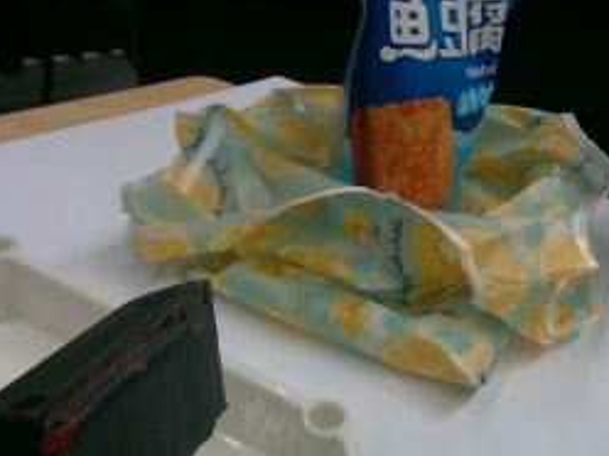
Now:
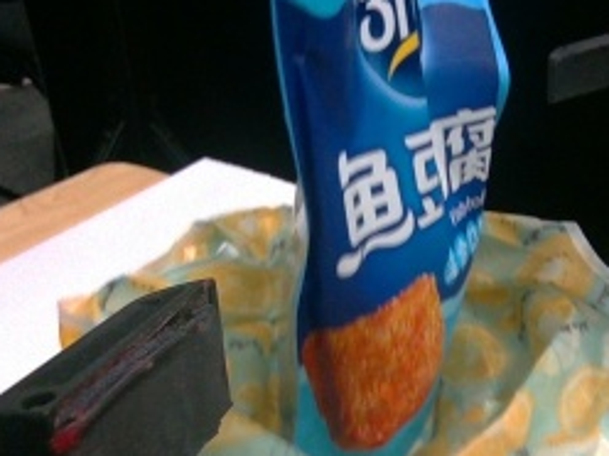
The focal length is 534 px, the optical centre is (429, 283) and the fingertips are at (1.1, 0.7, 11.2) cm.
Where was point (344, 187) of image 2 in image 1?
out of view
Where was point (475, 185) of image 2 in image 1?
[488, 55]
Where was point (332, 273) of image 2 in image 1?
[377, 55]
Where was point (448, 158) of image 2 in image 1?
[469, 26]
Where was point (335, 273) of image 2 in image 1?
[378, 55]
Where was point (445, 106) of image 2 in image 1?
out of view
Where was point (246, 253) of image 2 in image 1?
[310, 111]
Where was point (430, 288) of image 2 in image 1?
[445, 110]
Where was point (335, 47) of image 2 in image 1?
out of view
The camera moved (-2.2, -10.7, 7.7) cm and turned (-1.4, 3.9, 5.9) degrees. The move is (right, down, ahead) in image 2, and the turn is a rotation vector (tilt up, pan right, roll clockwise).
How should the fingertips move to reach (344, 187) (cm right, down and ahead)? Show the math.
In image 1: out of view, so can't triangulate
Estimated depth ~ 16.6 cm
Right of the camera = (x - centre x) * depth / focal length = (344 - 429) * 16.6 / 534 = -2.6 cm
Down from the camera = (y - centre y) * depth / focal length = (187 - 283) * 16.6 / 534 = -3.0 cm
From the fingertips = (right, down, depth) - fingertips = (-2.6, -3.0, 16.6) - (1.1, 0.7, 11.2) = (-3.7, -3.7, 5.4) cm
Between the fingers? no
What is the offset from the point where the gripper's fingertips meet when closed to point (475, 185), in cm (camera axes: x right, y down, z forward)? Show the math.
In image 1: (488, 55)
Lens distortion: small
Corrected for the turn = (488, 55) rotated by (1.4, -3.9, -5.9) degrees = (427, 37)
Shift in y = 37 - 185 = -148 px
Pixels from centre = 37 - 283 = -246 px
Depth = (focal length * move down - pixels from centre * move ahead) / shift = (534 * (-10.7) - (-246) * 7.7) / (-148) = (-5713.8 - (-1894.2)) / (-148) = -3819.6 / (-148) = 25.8 cm
Right of the camera = (x - centre x) * depth / focal length = (475 - 429) * 25.8 / 534 = 2.2 cm
Down from the camera = (y - centre y) * depth / focal length = (185 - 283) * 25.8 / 534 = -4.7 cm
From the fingertips = (right, down, depth) - fingertips = (2.2, -4.7, 25.8) - (1.1, 0.7, 11.2) = (1.1, -5.4, 14.6) cm
Between the fingers? no
